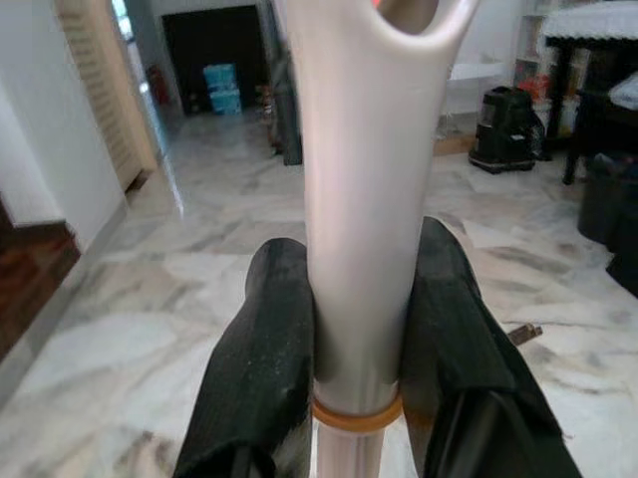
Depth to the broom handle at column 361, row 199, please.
~2.5 in
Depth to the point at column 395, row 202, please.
~2.5 in
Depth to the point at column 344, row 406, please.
~3.5 in
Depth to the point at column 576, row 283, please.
~48.3 in
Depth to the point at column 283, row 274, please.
~3.1 in
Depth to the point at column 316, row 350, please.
~3.3 in
